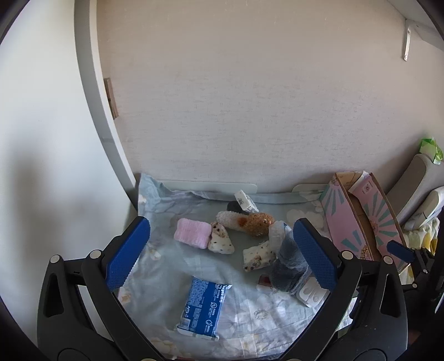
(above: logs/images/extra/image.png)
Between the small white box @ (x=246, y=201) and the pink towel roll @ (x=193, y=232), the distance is 5.2 in.
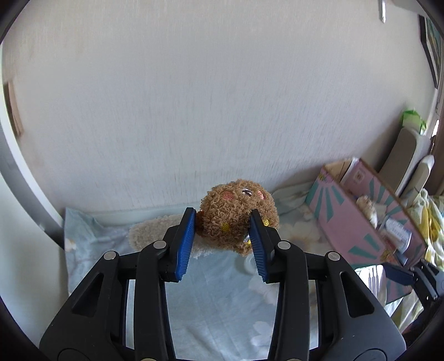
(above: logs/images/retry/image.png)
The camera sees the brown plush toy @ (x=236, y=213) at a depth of 4.6 in.
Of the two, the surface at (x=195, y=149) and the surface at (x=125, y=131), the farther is the surface at (x=195, y=149).
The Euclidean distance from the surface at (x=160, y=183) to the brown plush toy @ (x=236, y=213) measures 6.9 in.
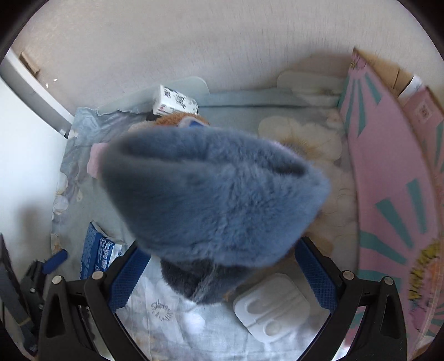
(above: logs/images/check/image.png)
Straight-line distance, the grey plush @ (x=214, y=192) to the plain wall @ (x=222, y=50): 7.5 in.
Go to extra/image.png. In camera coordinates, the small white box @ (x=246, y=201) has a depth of 14.7 in.
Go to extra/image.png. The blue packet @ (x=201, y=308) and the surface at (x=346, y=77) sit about 19.9 in from each other.
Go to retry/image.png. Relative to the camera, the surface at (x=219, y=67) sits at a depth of 6.8 in.
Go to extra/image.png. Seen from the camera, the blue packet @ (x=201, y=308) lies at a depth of 9.5 in.
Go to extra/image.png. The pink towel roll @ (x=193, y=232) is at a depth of 13.0 in.
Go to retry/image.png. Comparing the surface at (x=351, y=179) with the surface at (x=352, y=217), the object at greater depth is the surface at (x=351, y=179).
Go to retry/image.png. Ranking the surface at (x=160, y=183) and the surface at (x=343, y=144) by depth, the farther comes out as the surface at (x=343, y=144).
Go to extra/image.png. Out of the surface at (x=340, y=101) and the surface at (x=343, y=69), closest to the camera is the surface at (x=343, y=69).
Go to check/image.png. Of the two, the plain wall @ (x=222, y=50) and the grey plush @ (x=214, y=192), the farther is the plain wall.
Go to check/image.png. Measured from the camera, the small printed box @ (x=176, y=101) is 7.0 in away.
